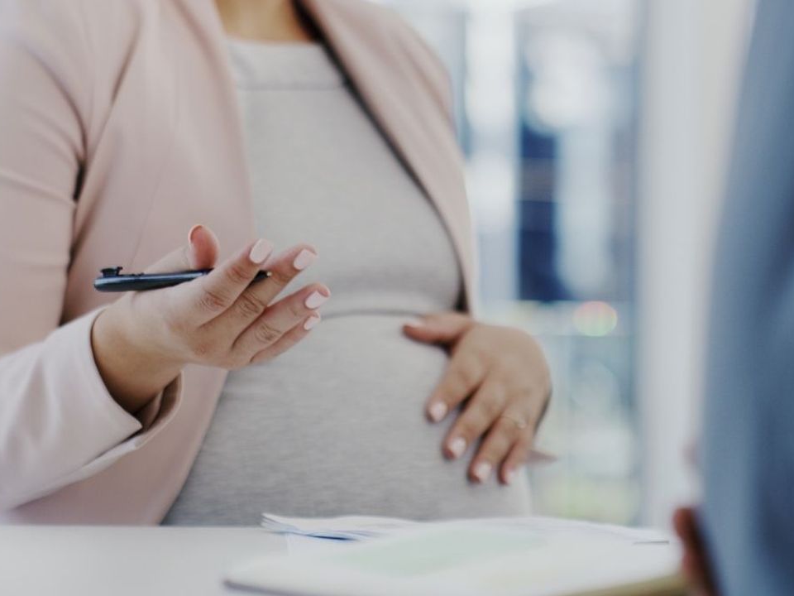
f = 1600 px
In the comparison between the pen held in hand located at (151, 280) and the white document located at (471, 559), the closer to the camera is the white document.
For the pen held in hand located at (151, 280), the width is one centimetre.
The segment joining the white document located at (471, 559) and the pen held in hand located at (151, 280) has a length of thirty-two centimetres.
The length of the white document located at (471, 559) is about twenty-seven centimetres.
